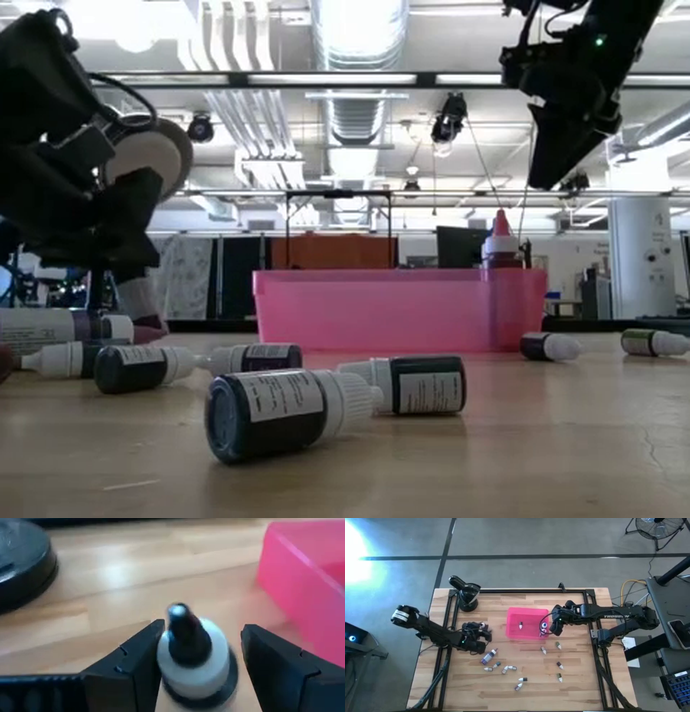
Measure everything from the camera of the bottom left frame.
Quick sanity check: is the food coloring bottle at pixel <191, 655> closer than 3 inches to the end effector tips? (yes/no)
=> Yes.
